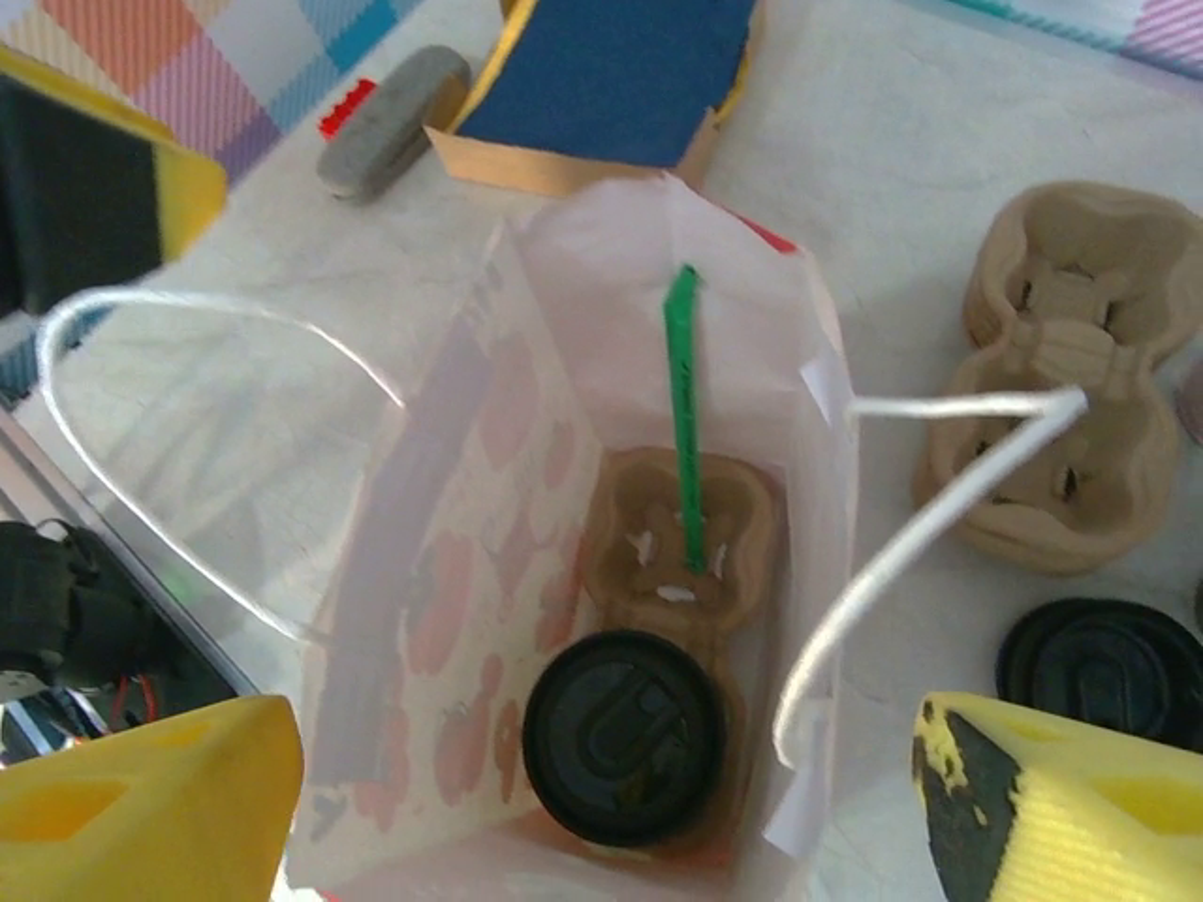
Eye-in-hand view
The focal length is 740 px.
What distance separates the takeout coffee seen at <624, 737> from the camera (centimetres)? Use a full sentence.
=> The takeout coffee seen at <624, 737> lies at roughly 31.0 centimetres from the camera.
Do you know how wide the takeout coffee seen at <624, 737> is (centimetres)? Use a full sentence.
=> A grasp on the takeout coffee seen at <624, 737> requires a jaw opening of about 8.7 centimetres.
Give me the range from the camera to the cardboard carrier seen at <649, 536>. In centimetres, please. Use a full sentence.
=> From where the picture was taken, the cardboard carrier seen at <649, 536> is about 46.1 centimetres away.
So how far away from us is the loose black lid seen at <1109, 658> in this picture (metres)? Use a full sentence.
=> The range from the camera to the loose black lid seen at <1109, 658> is 0.366 metres.
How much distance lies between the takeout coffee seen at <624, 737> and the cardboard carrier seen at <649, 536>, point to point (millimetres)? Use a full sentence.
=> A straight line from the takeout coffee seen at <624, 737> to the cardboard carrier seen at <649, 536> would be 167 millimetres long.
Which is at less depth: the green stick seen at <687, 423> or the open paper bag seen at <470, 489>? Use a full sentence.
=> Of the green stick seen at <687, 423> and the open paper bag seen at <470, 489>, nearest the camera position is the open paper bag.
